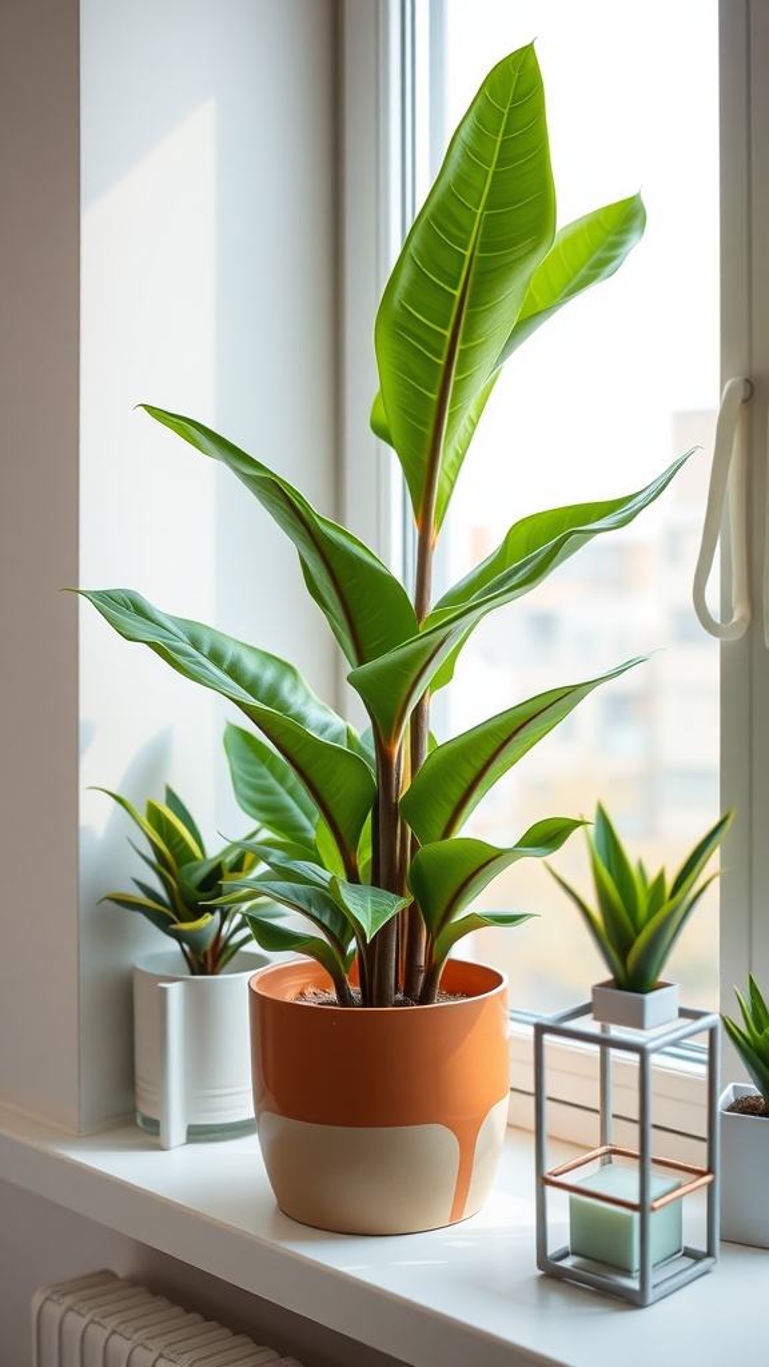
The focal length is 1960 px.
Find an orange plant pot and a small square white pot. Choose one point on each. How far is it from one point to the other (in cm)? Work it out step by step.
Orange plant pot: pixel (381, 1099), depth ≈ 126.5 cm
Small square white pot: pixel (636, 1005), depth ≈ 120.0 cm
Gap in the image plane ≈ 17.1 cm
Depth gap = 126.5 - 120.0 = 6.5 cm
Distance = √(gap in the image plane² + depth gap²) = √(17.1² + 6.5²) = 18.3 cm
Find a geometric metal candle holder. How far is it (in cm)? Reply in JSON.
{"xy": [608, 1192], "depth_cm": 122.6}
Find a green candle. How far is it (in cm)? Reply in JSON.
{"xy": [620, 1222], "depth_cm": 121.9}
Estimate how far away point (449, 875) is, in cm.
126.6
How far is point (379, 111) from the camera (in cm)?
162.4
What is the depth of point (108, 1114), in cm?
151.3
